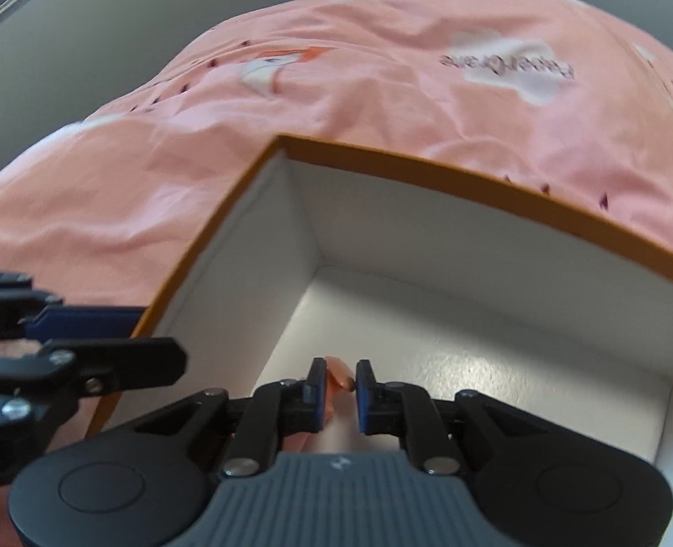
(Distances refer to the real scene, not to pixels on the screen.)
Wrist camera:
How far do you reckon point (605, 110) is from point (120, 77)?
It comes to 1.368 meters.
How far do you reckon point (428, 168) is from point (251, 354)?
It comes to 0.144 meters.
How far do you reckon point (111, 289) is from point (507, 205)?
It comes to 0.225 meters.
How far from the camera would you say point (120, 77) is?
The camera is 0.906 meters from point (120, 77).
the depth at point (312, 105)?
Depth: 0.277 meters.
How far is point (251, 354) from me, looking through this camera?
Approximately 0.197 meters.
